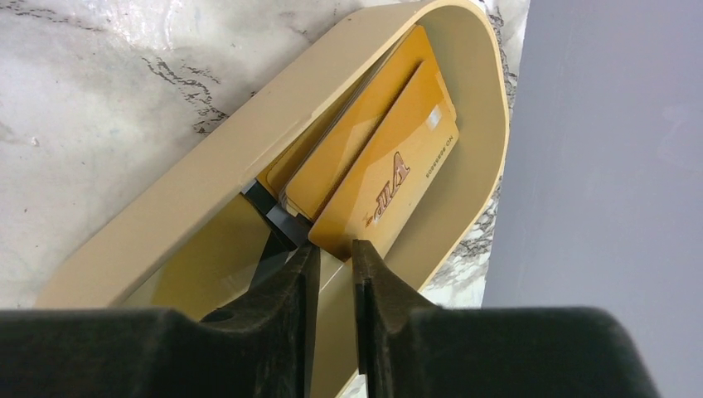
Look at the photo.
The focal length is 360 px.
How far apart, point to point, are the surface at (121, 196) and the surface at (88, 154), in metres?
0.015 m
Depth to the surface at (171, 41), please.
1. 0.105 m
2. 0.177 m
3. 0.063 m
1. 0.105 m
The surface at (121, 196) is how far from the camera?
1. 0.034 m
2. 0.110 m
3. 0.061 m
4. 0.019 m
2. 0.110 m
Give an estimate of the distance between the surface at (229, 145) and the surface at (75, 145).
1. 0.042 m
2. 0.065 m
1. 0.042 m
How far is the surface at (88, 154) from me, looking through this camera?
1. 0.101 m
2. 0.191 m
1. 0.101 m
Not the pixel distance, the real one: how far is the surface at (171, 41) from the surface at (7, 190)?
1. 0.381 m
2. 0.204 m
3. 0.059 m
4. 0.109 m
3. 0.059 m
